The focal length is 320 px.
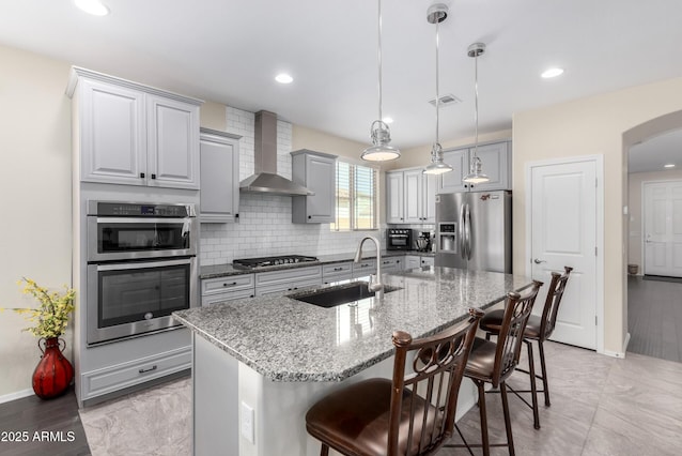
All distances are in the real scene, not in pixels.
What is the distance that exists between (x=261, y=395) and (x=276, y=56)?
2.56 metres

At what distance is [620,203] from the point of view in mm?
3356

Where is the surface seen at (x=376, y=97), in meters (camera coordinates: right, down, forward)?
(0.40, -1.44, 3.56)

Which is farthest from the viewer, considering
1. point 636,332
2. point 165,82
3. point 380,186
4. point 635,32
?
point 380,186

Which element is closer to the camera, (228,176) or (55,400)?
(55,400)

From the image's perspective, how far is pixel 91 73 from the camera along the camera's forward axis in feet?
7.98

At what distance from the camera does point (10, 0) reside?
2.02 m

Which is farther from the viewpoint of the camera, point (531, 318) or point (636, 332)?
point (636, 332)

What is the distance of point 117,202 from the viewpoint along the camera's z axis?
2551mm

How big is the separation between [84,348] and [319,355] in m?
2.31

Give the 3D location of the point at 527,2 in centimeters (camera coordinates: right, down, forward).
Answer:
(119, -143, 205)

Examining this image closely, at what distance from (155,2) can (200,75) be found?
3.30ft

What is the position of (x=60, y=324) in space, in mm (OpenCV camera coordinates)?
(-2216, 764, 2539)

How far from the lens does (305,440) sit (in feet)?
4.34

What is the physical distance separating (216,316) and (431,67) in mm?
2687

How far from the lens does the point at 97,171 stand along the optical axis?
8.14 feet

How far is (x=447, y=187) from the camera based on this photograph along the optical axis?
4829 millimetres

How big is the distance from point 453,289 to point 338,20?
202 cm

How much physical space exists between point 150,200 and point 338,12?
2091 mm

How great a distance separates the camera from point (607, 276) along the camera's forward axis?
136 inches

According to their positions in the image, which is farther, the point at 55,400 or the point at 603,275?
the point at 603,275

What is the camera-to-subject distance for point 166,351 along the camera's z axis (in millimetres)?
2807

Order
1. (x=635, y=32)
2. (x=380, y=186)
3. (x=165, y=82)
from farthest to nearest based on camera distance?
(x=380, y=186) > (x=165, y=82) > (x=635, y=32)
